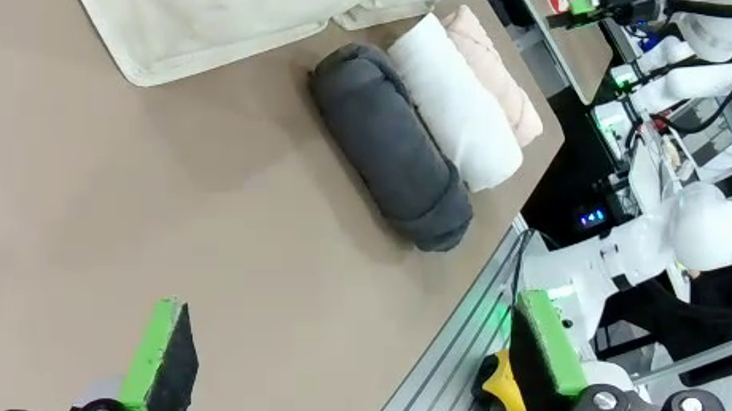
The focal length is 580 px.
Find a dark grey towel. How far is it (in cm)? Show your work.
Pixel: (357, 90)
Endpoints: (333, 52), (451, 247)
Size in pixels = √((451 - 333)² + (247 - 52)²) = 228 px
True size ≈ 20.9 cm
Depth = focal length · true size / size in pixels = 580 · 20.9 / 228 = 53.2 cm
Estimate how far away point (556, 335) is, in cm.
11.7
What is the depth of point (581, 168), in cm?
196.4
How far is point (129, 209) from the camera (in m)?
0.358
